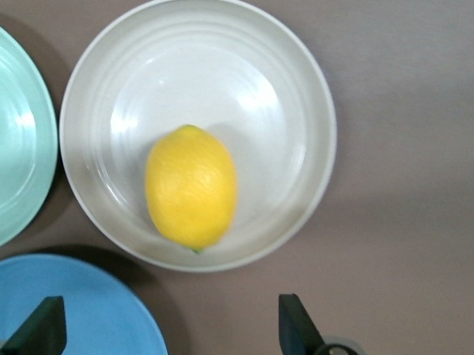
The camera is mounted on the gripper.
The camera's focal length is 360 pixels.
If one were laid flat on top of the other, which could completely hide the other from above, the beige-pink plate at x=279, y=100 or the lemon?
Answer:
The beige-pink plate
If the image were mistakenly rotated a full 360 degrees, which side of centre would the blue plate at x=85, y=346 land on, right or left?
Answer:
Left
